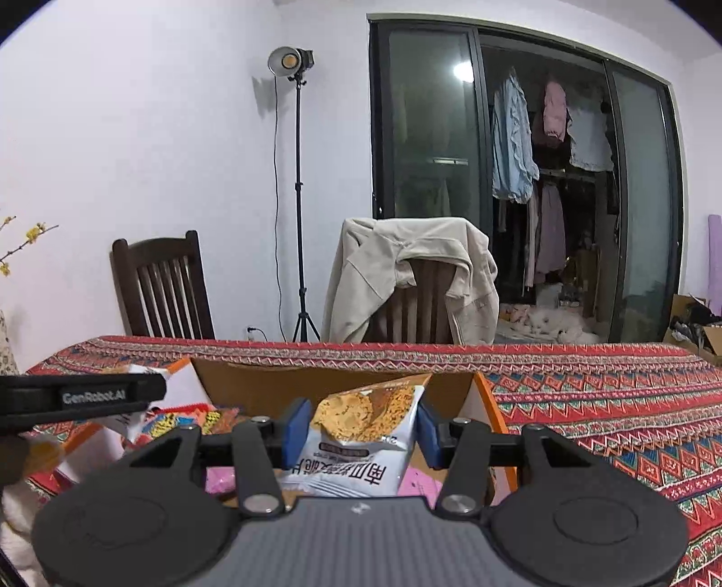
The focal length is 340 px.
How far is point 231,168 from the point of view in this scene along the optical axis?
1260 millimetres

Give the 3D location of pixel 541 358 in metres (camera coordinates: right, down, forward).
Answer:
(0.296, 0.053, 0.496)

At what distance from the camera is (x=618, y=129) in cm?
142.8

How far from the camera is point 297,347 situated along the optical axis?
0.570 metres

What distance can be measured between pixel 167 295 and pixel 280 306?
89.1 cm

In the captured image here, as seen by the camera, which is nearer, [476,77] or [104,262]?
[104,262]

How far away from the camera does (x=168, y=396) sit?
1.008 ft

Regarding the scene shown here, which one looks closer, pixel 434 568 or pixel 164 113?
pixel 434 568

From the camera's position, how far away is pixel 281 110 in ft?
4.872

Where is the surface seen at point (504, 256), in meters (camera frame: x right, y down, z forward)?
(1.354, -0.660, 2.954)

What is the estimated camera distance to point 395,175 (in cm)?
178.8

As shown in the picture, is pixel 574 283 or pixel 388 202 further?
pixel 574 283

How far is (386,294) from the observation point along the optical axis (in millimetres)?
1069

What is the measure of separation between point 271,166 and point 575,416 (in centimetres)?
172.3

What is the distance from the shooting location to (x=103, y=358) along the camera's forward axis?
51.0cm

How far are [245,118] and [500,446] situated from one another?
1.719 m

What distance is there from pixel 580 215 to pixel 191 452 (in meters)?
3.949
